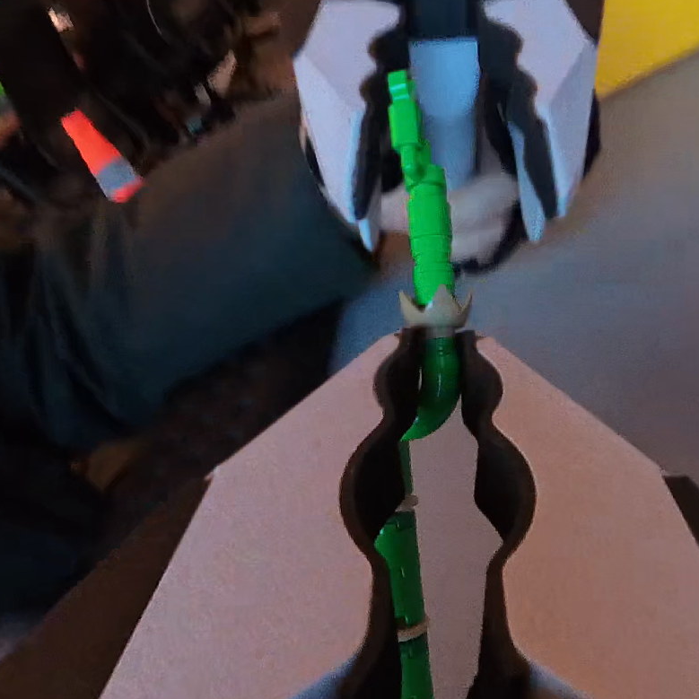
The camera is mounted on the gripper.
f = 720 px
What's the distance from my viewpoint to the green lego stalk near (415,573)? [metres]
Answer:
0.145 metres.
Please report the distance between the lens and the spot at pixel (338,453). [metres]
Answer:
0.100 metres.
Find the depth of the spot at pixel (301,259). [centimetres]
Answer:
35.9 centimetres.
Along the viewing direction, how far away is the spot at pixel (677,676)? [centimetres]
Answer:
6.4 centimetres.
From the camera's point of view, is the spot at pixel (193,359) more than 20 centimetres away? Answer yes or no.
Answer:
Yes.
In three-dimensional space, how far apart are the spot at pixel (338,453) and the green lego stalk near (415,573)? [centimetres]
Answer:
5.7 centimetres.
